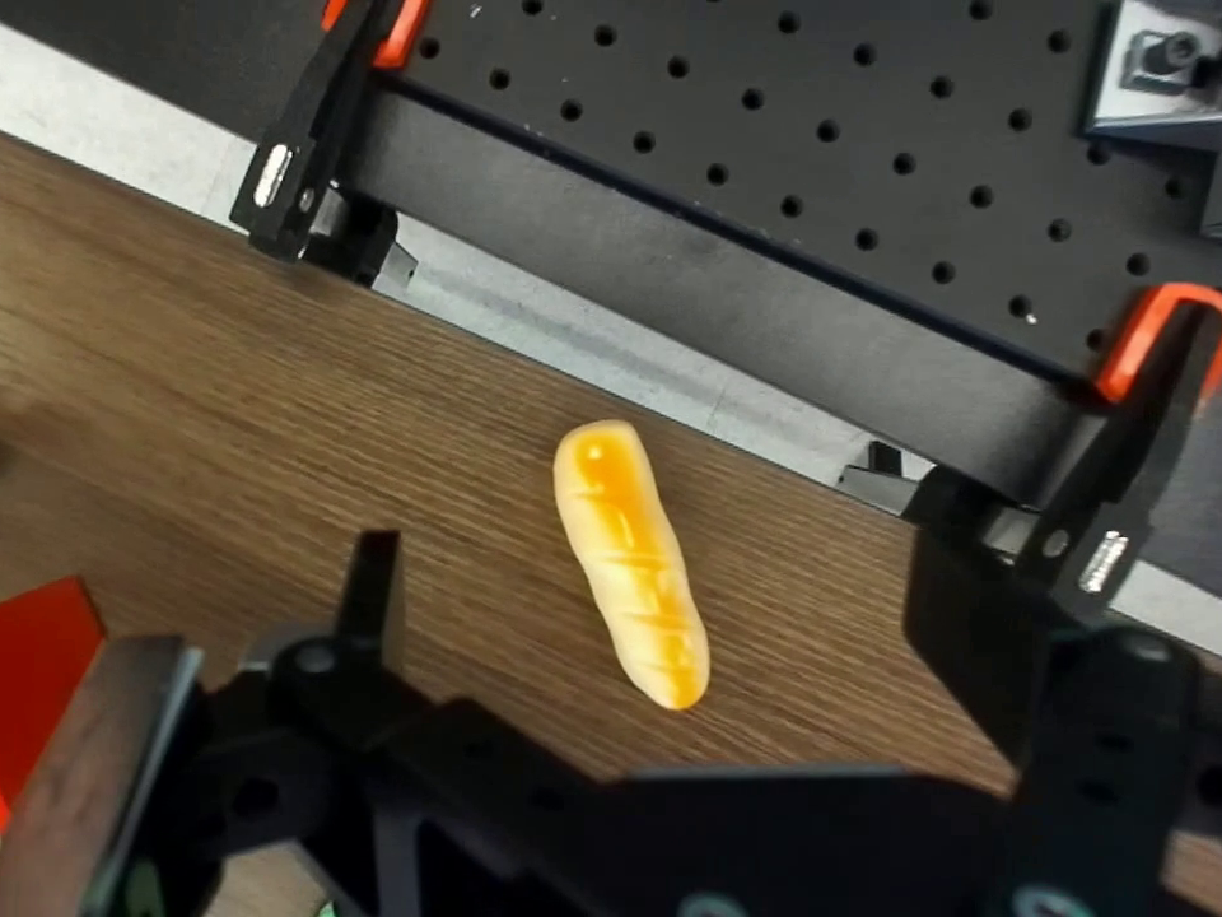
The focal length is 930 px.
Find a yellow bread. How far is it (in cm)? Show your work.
Pixel: (619, 530)
Edges: (582, 426), (682, 708)
Size in pixels = √((682 - 582)² + (708 - 426)²) = 299 px
Physical size ≈ 9.8 cm
Distance from the camera = focal length × physical size / size in pixels = 930 × 9.8 / 299 = 30.5 cm
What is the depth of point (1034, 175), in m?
0.29
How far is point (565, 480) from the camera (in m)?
0.31
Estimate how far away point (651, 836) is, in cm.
7.8
